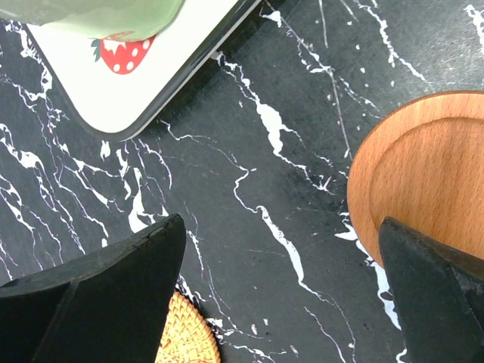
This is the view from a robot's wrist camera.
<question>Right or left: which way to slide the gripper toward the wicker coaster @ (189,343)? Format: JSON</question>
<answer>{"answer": "left"}</answer>
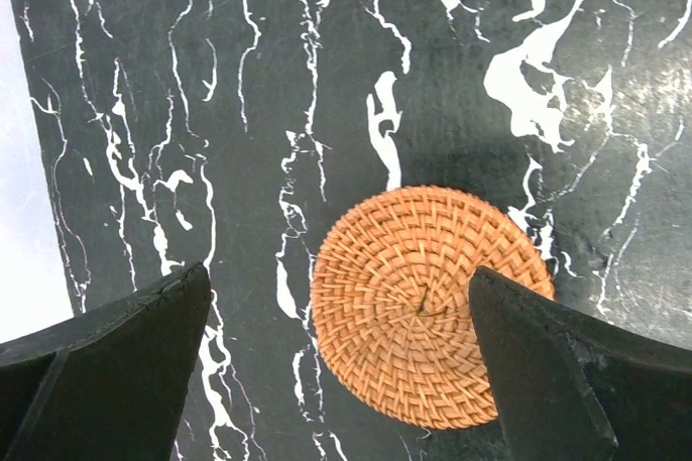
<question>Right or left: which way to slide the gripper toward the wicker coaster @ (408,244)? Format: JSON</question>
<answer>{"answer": "right"}</answer>
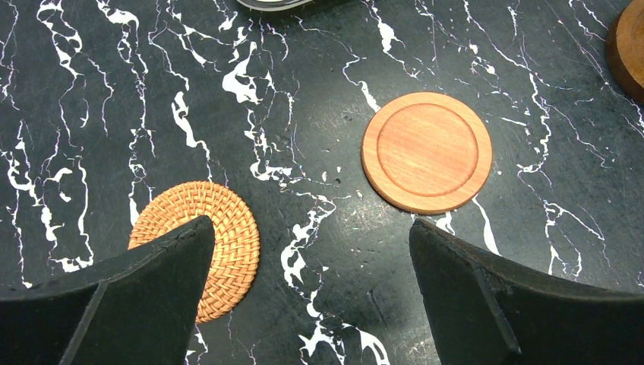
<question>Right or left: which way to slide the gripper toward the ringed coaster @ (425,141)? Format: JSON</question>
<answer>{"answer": "right"}</answer>
